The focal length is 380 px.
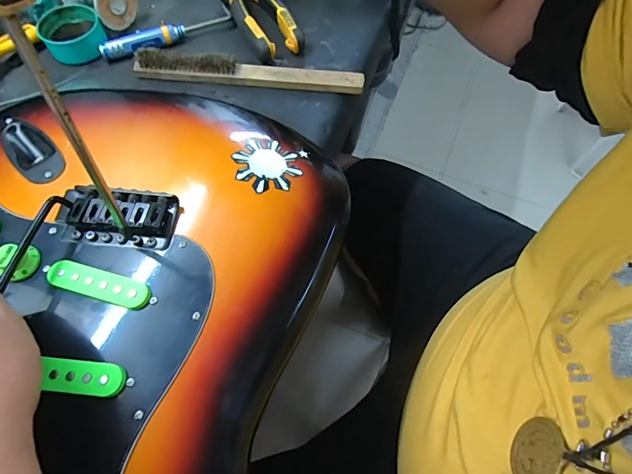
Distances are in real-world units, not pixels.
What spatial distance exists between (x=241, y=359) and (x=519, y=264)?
229mm

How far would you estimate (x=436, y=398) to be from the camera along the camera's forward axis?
0.326 m

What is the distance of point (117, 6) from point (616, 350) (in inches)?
21.20

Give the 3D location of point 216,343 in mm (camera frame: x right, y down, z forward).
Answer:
(-61, 65, 234)

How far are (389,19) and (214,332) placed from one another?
0.427 m

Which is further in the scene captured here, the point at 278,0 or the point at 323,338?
the point at 323,338

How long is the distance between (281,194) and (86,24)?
0.331 meters

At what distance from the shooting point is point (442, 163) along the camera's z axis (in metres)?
1.281

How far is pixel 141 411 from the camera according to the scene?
0.710 feet

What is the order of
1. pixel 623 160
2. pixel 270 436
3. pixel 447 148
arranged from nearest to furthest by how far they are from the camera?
pixel 623 160 → pixel 270 436 → pixel 447 148

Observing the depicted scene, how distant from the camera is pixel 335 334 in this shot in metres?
1.036

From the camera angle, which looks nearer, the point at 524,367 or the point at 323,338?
the point at 524,367

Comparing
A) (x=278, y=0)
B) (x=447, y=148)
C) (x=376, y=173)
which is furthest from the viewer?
(x=447, y=148)

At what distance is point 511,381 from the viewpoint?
0.279 meters

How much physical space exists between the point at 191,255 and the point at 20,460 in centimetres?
13.5

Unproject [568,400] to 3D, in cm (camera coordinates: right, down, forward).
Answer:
(15.5, 10.0, 23.4)

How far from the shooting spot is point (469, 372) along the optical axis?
30.4cm

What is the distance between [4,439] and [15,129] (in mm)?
257

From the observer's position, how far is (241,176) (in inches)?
11.51

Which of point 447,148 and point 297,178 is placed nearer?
point 297,178

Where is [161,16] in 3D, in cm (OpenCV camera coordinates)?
(-18.1, -25.8, 44.6)

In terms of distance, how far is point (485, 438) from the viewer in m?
0.269

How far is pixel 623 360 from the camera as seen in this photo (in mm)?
203
